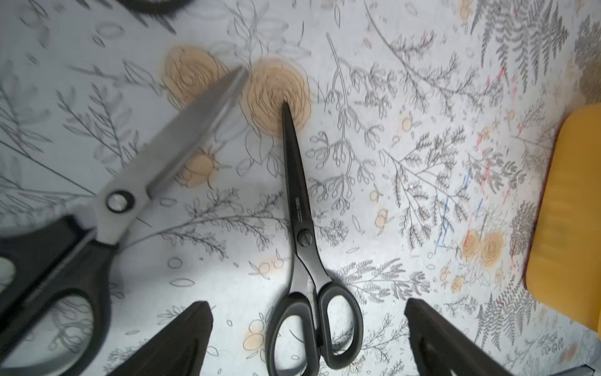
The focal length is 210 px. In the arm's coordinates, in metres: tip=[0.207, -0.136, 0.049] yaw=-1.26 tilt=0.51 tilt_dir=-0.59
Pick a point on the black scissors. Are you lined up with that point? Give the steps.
Black scissors: at (293, 304)
Going straight down, the gripper lands at: (277, 264)
Error right in the picture ~ 0.008 m
Error up in the picture ~ -0.022 m
Picture right, in the arm's axes = (cos(yaw), sin(yaw)) = (cos(-1.26), sin(-1.26)) = (0.306, -0.952)
Picture up, in the arm's axes = (-sin(yaw), cos(yaw)) = (0.952, 0.306)
Move = error right * picture right + error up * picture up = 0.008 * (0.306, -0.952) + (-0.022) * (0.952, 0.306) = (-0.018, -0.014) m
New position = tip + move = (0.207, -0.136) + (-0.018, -0.014) = (0.189, -0.150) m
Distance to move = sqrt((-0.018)**2 + (-0.014)**2) = 0.023 m
Lined up (within 0.02 m)? 0.023 >= 0.02, so no
